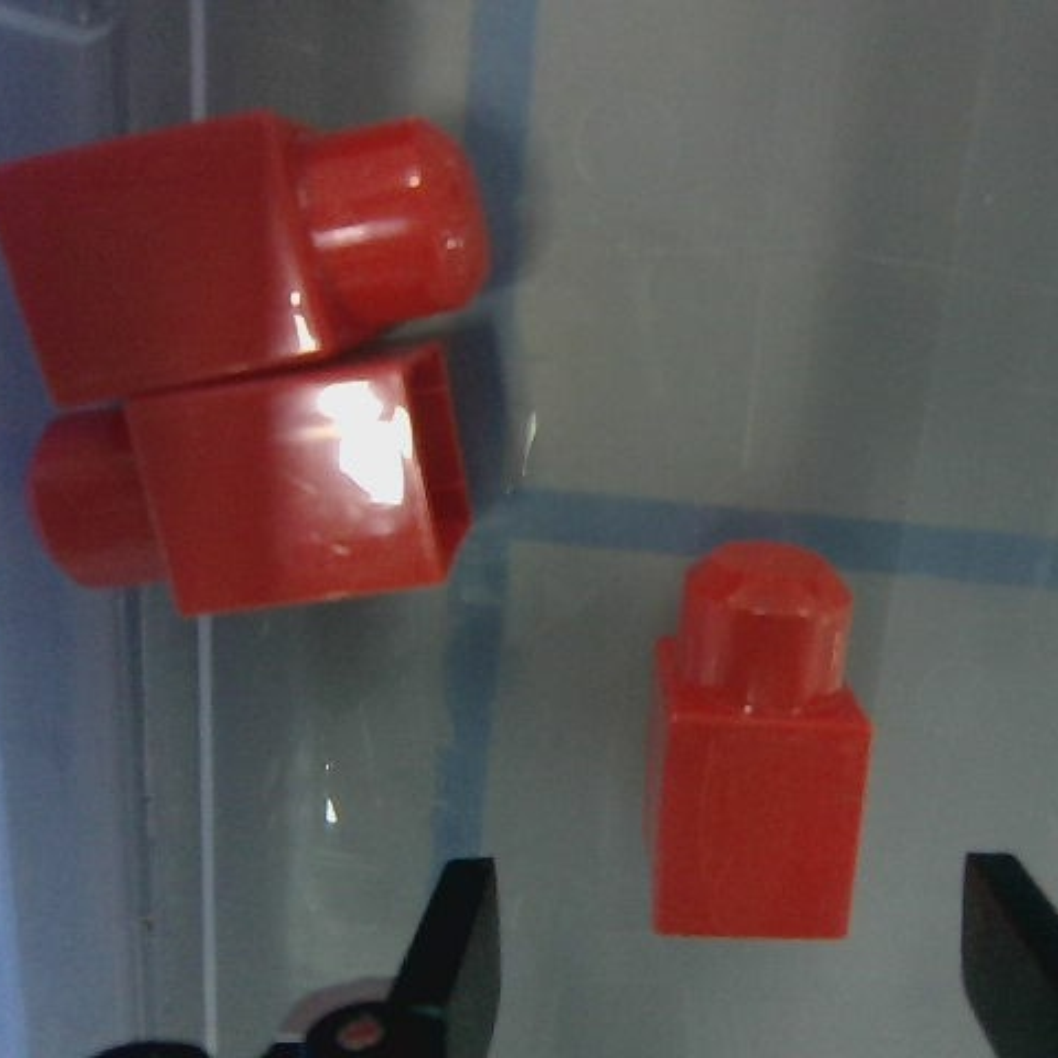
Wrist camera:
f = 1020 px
Would the red block go between two walls 1 cm apart?
=> no
The red block: how long, in centimetres? Round it. Leave out the unit.
=> 6
